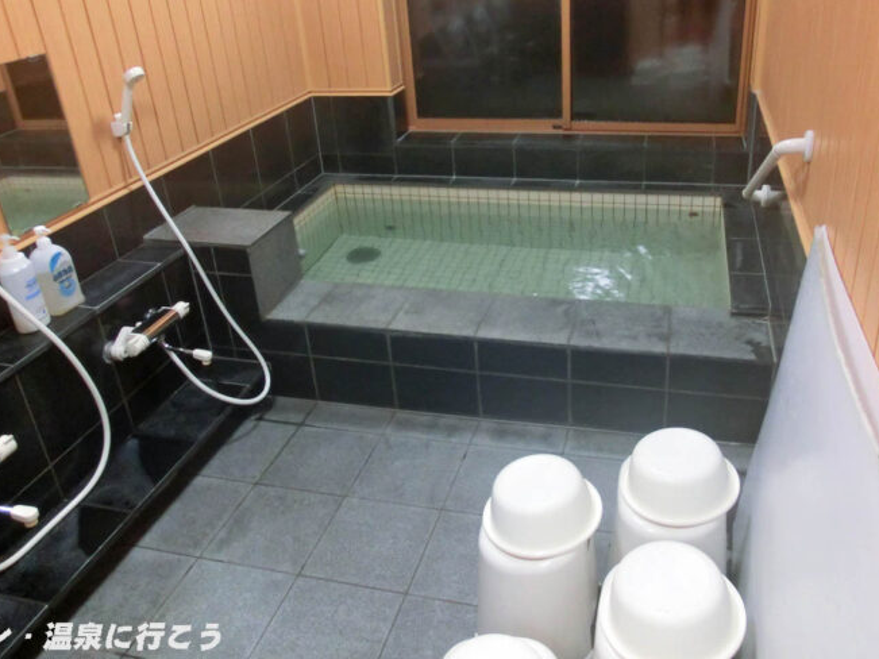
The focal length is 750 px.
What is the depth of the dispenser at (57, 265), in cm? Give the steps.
Edge pixels: (37, 225), (68, 312)
Physical span ≈ 28.0 cm
Span in the image = √((68 − 37)² + (312 − 225)²) = 92 px
Depth = focal length × physical span ÷ span in the image = 750 × 28.0 ÷ 92 = 228.3 cm
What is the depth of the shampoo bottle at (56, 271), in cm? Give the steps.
Edge pixels: (37, 225), (68, 312)
Physical span ≈ 27.9 cm
Span in the image = √((68 − 37)² + (312 − 225)²) = 92 px
Depth = focal length × physical span ÷ span in the image = 750 × 27.9 ÷ 92 = 227.4 cm
